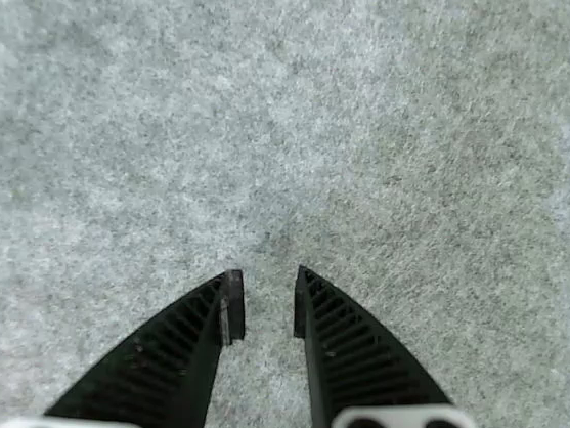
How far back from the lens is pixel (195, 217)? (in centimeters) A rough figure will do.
approx. 14 centimeters
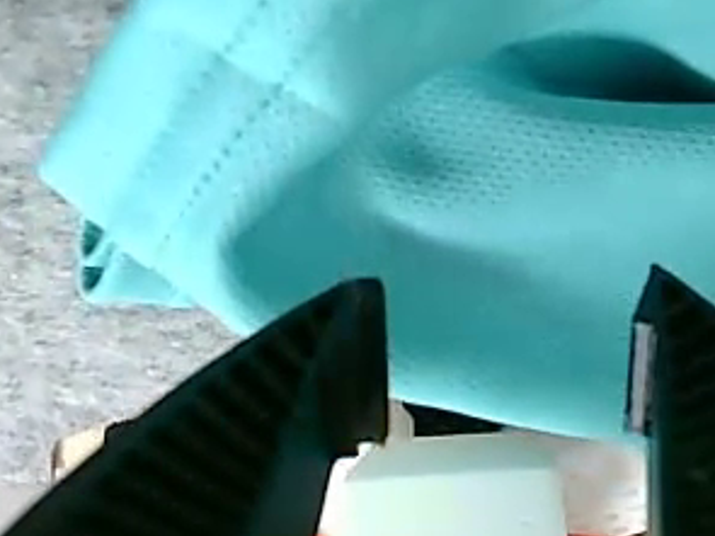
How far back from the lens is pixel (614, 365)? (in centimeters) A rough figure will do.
approx. 18 centimeters
